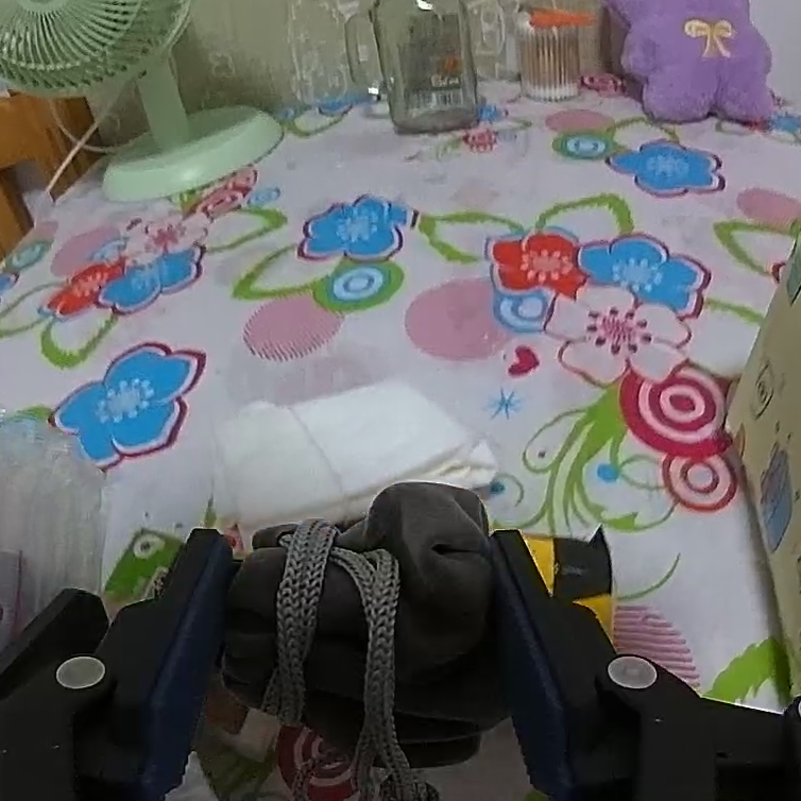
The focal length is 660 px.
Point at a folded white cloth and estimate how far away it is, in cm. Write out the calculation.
Location: (351, 446)
Edge pixels: (215, 474), (471, 433)
Size in the image = √((471 - 215)² + (474 - 433)²) = 259 px
Real size ≈ 9.0 cm
Depth = focal length × real size / size in the image = 660 × 9.0 / 259 = 22.9 cm
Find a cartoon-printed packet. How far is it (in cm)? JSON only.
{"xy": [574, 568], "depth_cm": 17.8}
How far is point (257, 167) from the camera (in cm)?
51.8
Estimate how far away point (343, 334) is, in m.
0.322
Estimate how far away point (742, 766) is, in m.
0.060
